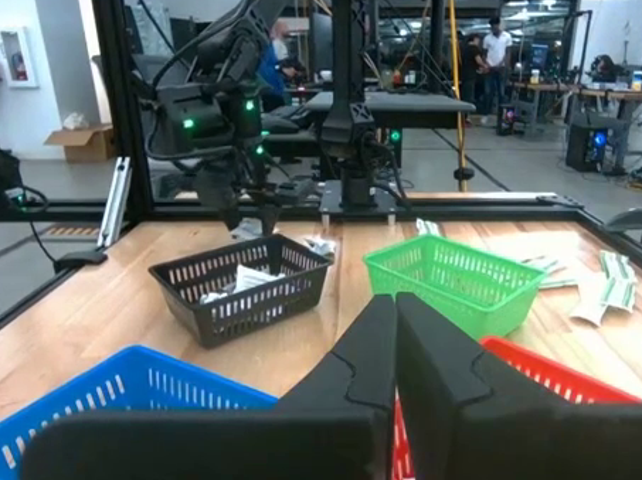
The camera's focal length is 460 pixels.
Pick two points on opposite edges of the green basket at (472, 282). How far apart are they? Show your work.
Actual span ≈ 17.0 cm
Opposite edges: (364, 256), (527, 311)
Apparent span = √((527 − 364)² + (311 − 256)²) = 172 px
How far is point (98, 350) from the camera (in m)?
0.425
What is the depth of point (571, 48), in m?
3.874
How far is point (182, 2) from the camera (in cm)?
336.1
